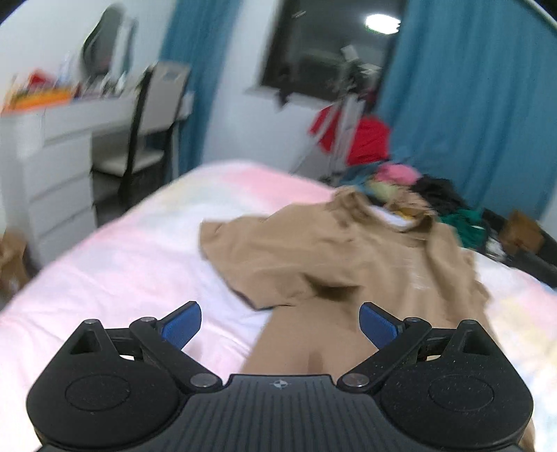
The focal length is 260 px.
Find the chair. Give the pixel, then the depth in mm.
x=153, y=118, 1005 millimeters
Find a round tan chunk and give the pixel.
This image doesn't seem to have a round tan chunk in it.
